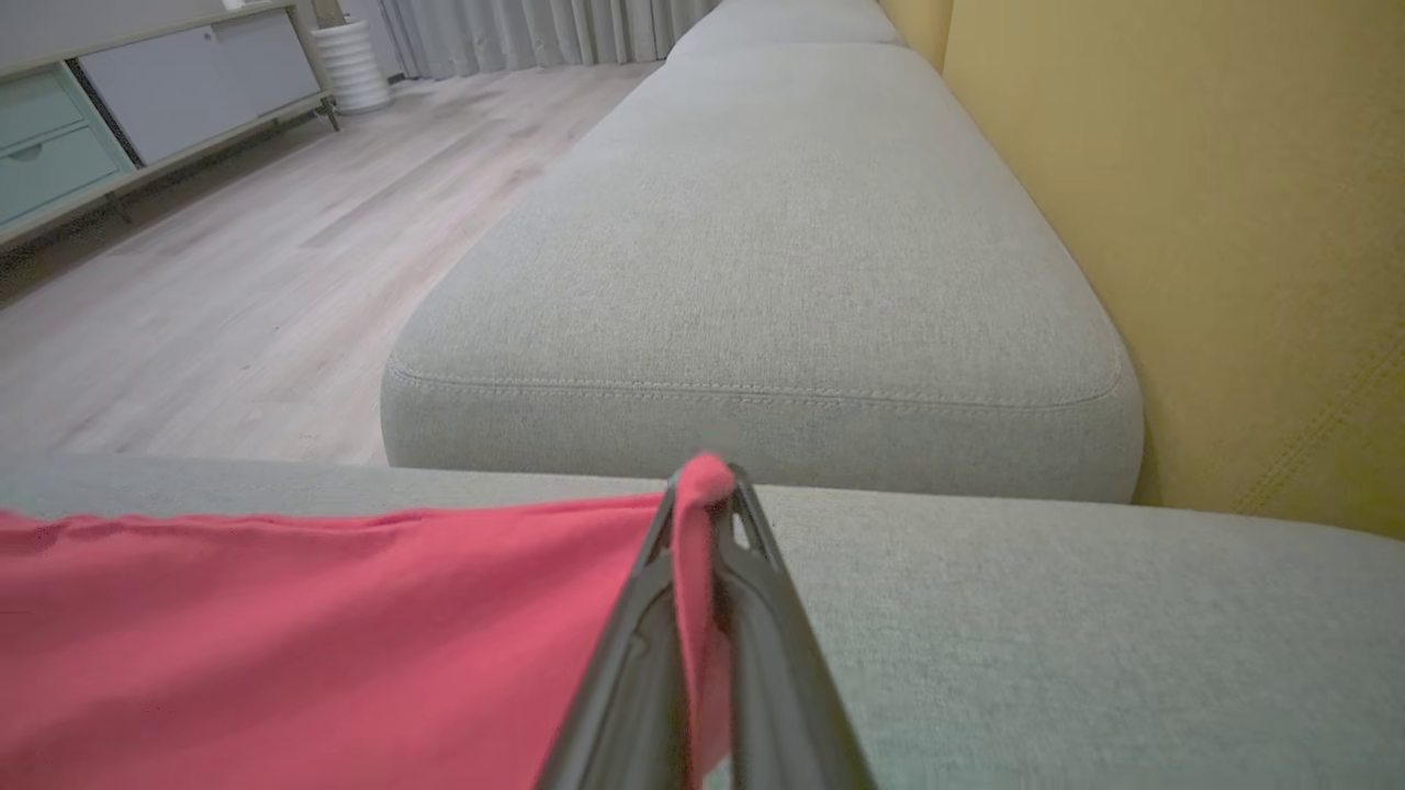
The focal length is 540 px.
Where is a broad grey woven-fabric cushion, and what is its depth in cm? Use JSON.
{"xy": [777, 289], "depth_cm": 38.1}
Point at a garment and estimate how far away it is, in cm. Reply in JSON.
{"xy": [246, 651], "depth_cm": 17.6}
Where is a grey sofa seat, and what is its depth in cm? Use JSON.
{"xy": [1076, 645], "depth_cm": 17.6}
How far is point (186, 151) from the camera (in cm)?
174.1
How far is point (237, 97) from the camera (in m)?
1.898
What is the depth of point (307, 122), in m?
2.518
